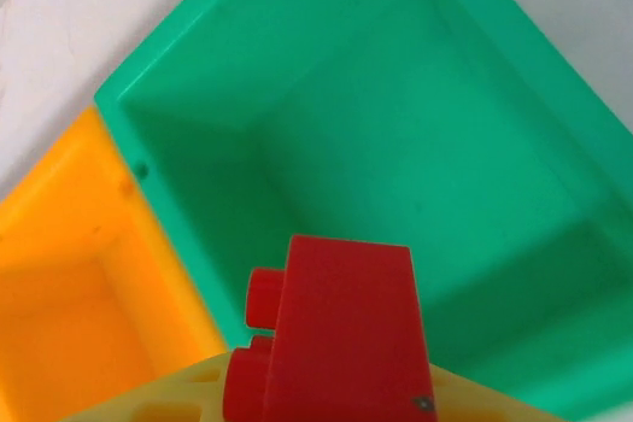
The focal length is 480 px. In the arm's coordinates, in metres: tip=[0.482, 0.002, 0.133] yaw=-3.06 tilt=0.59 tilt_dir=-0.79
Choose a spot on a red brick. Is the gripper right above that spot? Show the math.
Red brick: pixel (344, 365)
Where the gripper would land: (424, 283)
Offset right in the picture ≈ 0.016 m, after correcting for the viewing angle (in raw pixels, the point is left of the landing spot)
Offset up in the picture ≈ 0.015 m, after correcting for the viewing angle (in raw pixels, the point is below the landing spot)
Picture right, in the arm's axes = (cos(yaw), sin(yaw)) = (cos(-3.06), sin(-3.06)) = (-0.997, -0.082)
Picture up, in the arm's axes = (-sin(yaw), cos(yaw)) = (0.082, -0.997)
Move = offset right × picture right + offset up × picture up = 0.016 × (-0.997, -0.082) + 0.015 × (0.082, -0.997) = (-0.015, -0.016) m
Target = tip + move = (0.482, 0.002) + (-0.015, -0.016) = (0.467, -0.014) m
Distance to move = √((-0.015)² + (-0.016)²) = 0.022 m
Lined up (within 0.02 m)? 0.022 ≥ 0.02, so no
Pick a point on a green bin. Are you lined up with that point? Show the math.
Green bin: pixel (410, 160)
Where the gripper would land: (424, 283)
Offset right in the picture ≈ -0.006 m
Offset up in the picture ≈ 0.051 m
Picture right, in the arm's axes = (cos(yaw), sin(yaw)) = (cos(-3.06), sin(-3.06)) = (-0.997, -0.082)
Picture up, in the arm's axes = (-sin(yaw), cos(yaw)) = (0.082, -0.997)
Move = offset right × picture right + offset up × picture up = -0.006 × (-0.997, -0.082) + 0.051 × (0.082, -0.997) = (0.010, -0.050) m
Target = tip + move = (0.482, 0.002) + (0.010, -0.050) = (0.492, -0.048) m
Distance to move = √(0.010² + (-0.050)²) = 0.051 m
Lined up (within 0.02 m)? 0.051 ≥ 0.02, so no
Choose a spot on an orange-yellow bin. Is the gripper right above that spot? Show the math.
Orange-yellow bin: pixel (48, 317)
Where the gripper would land: (424, 283)
Offset right in the picture ≈ -0.170 m
Offset up in the picture ≈ -0.022 m
Picture right, in the arm's axes = (cos(yaw), sin(yaw)) = (cos(-3.06), sin(-3.06)) = (-0.997, -0.082)
Picture up, in the arm's axes = (-sin(yaw), cos(yaw)) = (0.082, -0.997)
Move = offset right × picture right + offset up × picture up = -0.170 × (-0.997, -0.082) + (-0.022) × (0.082, -0.997) = (0.168, 0.036) m
Target = tip + move = (0.482, 0.002) + (0.168, 0.036) = (0.650, 0.038) m
Distance to move = √(0.168² + 0.036²) = 0.172 m
Lined up (within 0.02 m)? 0.172 ≥ 0.02, so no
